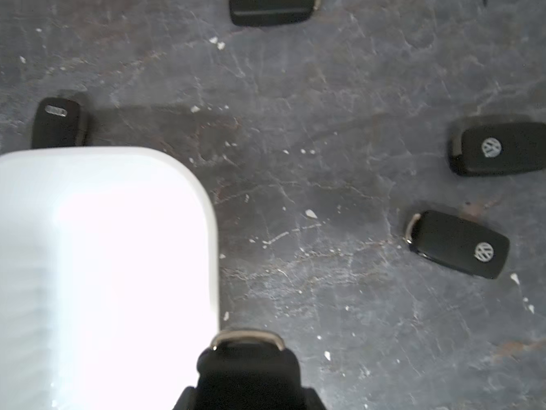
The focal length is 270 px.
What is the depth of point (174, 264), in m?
0.218
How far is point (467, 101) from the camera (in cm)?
21.2
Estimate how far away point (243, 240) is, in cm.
22.0
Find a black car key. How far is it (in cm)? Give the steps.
Position in the image: (445, 238)
Edge pixels: (448, 266), (465, 219)
Size in pixels = sqrt((465 - 448)^2 + (266 - 219)^2) = 50 px
True size: about 3.4 cm
Depth = focal length * true size / size in pixels = 270 * 3.4 / 50 = 18.4 cm
